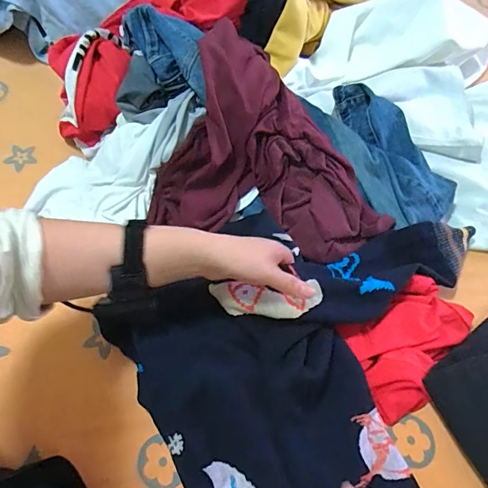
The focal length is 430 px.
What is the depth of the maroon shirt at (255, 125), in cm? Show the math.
Opposite edges: (170, 157), (393, 226)
Physical size ≈ 32.4 cm
Size in pixels = √((393 − 170)² + (226 − 157)²) = 233 px
Depth = focal length × physical size ÷ size in pixels = 430 × 32.4 ÷ 233 = 59.8 cm
